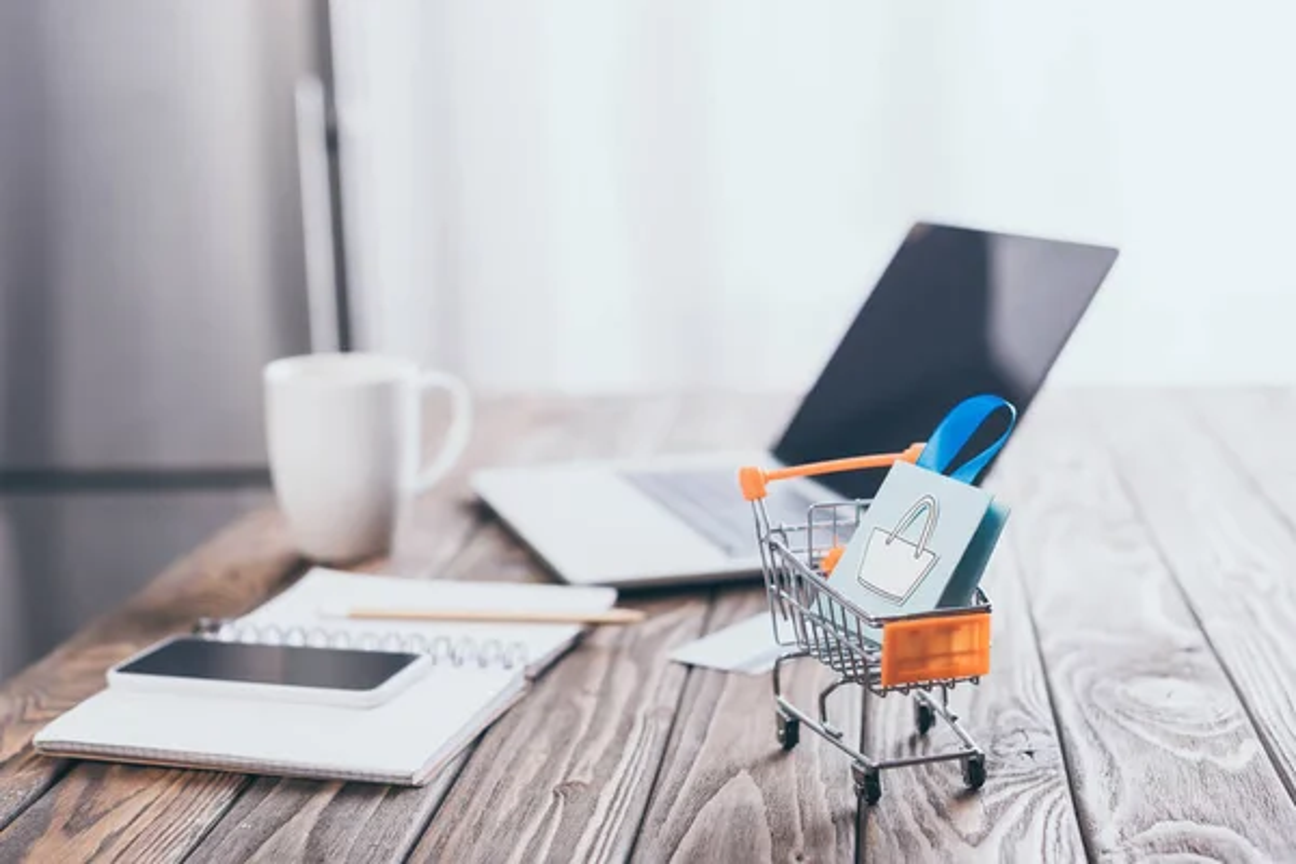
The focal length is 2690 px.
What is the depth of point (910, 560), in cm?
101.3
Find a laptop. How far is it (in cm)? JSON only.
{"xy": [849, 409], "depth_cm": 140.0}
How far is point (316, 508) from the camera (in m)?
1.36
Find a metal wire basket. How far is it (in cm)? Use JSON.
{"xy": [860, 636], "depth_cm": 102.0}
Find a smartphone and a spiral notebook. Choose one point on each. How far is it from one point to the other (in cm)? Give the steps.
Smartphone: pixel (268, 670), depth ≈ 114.0 cm
Spiral notebook: pixel (338, 729), depth ≈ 108.7 cm
Offset across the image ≈ 4.0 cm
Depth offset = 114.0 - 108.7 = 5.3 cm
Straight-line distance = √(offset across the image² + depth offset²) = √(4.0² + 5.3²) = 6.6 cm
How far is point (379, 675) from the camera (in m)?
1.13
